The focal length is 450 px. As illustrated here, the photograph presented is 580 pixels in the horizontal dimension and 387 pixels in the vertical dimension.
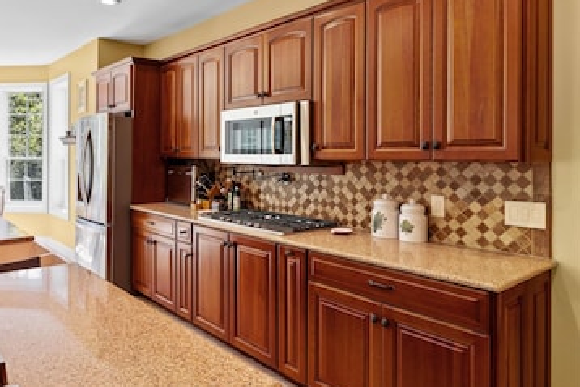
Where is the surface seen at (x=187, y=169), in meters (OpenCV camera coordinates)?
(-1.05, -0.25, 4.44)

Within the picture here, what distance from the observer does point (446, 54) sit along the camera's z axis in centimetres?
231

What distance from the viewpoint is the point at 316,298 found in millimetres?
2548

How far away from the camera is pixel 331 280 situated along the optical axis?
8.09ft

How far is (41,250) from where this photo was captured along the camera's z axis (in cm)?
238

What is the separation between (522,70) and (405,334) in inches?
49.9

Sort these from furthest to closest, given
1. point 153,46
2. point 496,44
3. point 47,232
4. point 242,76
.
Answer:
1. point 47,232
2. point 153,46
3. point 242,76
4. point 496,44

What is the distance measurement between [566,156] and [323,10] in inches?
59.6

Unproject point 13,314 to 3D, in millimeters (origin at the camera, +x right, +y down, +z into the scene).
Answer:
(-883, 388, 1361)

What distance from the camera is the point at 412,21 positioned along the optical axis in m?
2.42

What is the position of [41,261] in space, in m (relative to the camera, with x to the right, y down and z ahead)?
(-1.24, 0.34, 2.13)

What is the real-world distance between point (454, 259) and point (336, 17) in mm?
1528

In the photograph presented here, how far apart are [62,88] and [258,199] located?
144 inches

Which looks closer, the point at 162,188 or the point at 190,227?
the point at 190,227

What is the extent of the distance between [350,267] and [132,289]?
270 cm

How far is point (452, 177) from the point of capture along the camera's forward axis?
2.66m

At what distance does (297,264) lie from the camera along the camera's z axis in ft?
8.63

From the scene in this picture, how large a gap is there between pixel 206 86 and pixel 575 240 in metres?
2.73

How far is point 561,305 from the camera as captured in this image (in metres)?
2.34

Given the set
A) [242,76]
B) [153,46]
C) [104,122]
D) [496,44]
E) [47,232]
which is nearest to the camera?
[496,44]

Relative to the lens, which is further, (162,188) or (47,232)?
(47,232)

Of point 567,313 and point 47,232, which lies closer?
point 567,313

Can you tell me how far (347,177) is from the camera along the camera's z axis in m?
3.15
